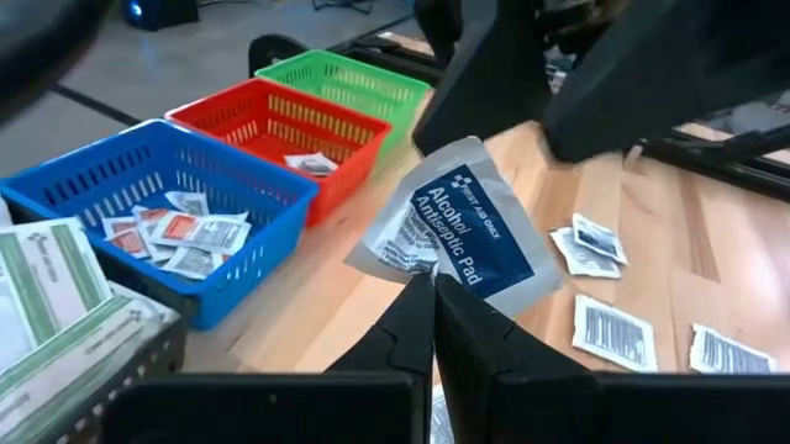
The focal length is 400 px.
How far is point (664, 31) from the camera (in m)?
0.083
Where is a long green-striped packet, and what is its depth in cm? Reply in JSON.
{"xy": [80, 324], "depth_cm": 18.2}
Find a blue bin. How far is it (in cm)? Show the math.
Location: (116, 174)
Edge pixels: (74, 151), (275, 267)
Size in the image = sqrt((275 - 74)^2 + (267 - 151)^2) = 232 px
Physical size: about 15.1 cm
Distance = focal length * physical size / size in the image = 400 * 15.1 / 232 = 26.0 cm
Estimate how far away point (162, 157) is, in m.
0.312
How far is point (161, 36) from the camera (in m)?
2.781
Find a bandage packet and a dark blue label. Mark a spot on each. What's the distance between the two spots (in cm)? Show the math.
Bandage packet: pixel (451, 227), depth: about 10.1 cm
Dark blue label: pixel (451, 202), depth: about 9.9 cm
Difference in the image plane: about 0.6 cm
Depth difference = 10.1 - 9.9 = 0.2 cm
Distance = sqrt(difference in the image plane^2 + depth difference^2) = sqrt(0.6^2 + 0.2^2) = 0.6 cm
